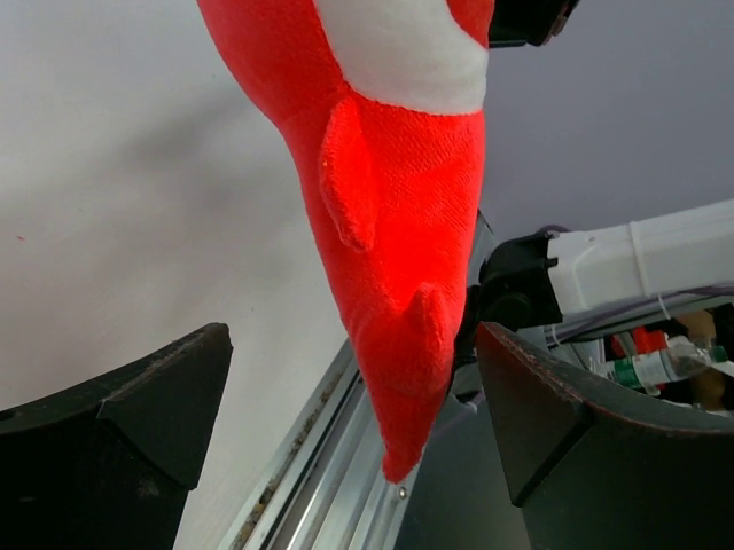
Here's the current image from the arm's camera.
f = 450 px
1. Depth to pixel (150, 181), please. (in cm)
~29.3 centimeters
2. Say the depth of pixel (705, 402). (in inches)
~50.1 inches
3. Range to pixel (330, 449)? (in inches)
~13.0 inches
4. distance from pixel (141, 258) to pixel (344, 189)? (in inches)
~8.2 inches
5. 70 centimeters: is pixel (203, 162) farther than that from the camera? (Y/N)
N
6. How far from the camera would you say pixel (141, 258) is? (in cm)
~27.0 centimeters
